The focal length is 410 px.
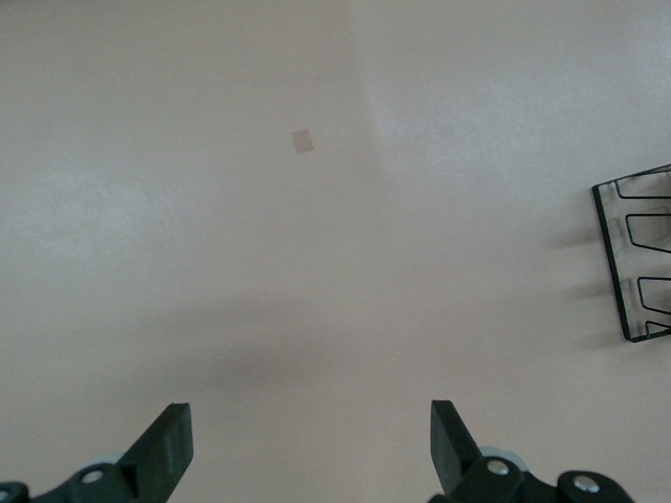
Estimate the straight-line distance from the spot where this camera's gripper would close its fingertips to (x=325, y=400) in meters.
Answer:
0.451

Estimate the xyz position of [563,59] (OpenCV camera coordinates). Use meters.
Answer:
(0.295, -0.259, 0.528)

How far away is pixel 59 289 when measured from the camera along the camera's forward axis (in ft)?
1.939

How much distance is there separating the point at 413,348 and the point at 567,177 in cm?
31.3

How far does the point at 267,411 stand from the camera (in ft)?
1.953

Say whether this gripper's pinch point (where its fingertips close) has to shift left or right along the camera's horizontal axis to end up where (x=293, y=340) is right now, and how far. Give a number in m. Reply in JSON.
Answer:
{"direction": "left", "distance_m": 0.055}

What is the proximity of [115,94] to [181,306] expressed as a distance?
0.309m

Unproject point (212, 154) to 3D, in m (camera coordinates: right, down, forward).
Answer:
(-0.175, -0.141, 0.561)

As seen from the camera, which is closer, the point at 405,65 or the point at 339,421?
the point at 405,65

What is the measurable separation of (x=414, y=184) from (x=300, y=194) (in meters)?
0.157

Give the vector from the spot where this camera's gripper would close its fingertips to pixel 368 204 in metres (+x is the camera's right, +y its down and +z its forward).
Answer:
(0.051, -0.133, 0.395)

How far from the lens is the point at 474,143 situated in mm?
545

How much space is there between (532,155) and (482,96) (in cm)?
10.3

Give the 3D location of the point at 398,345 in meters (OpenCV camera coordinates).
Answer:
(0.085, 0.127, 0.577)

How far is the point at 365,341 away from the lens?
578 millimetres

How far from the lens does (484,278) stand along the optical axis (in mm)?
563

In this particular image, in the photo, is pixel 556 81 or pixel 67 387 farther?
pixel 67 387

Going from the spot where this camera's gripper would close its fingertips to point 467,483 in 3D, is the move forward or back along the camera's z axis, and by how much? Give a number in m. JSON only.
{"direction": "back", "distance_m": 0.065}

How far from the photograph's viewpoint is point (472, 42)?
0.531 metres

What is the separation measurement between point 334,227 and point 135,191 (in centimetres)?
28.7

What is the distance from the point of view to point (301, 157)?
1.826 feet

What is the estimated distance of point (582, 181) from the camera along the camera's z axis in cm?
54.4

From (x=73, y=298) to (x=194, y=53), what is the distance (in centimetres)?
39.0

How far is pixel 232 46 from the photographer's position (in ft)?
1.788

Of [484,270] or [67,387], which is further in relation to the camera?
[67,387]
